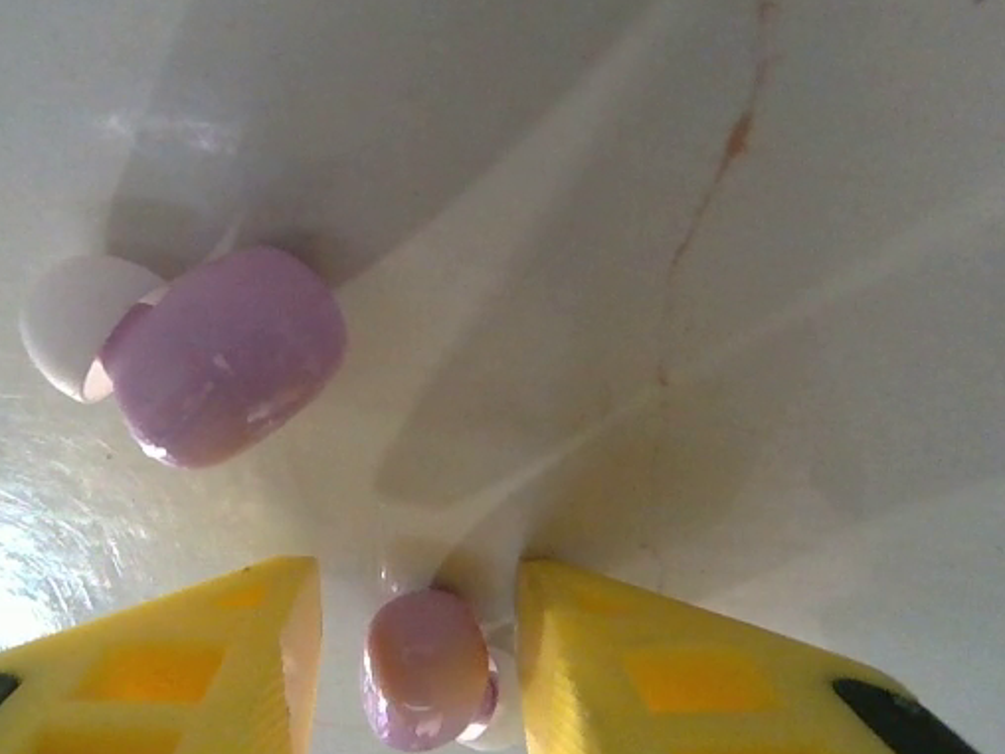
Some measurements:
**Work out how far the glossy pink earbud located at (210, 357) is from the camera's viewpoint.
A. 3 centimetres
B. 6 centimetres**
B

**Is the width of the glossy pink earbud located at (210, 357) above 3.6 centimetres?
A. No
B. Yes**
A

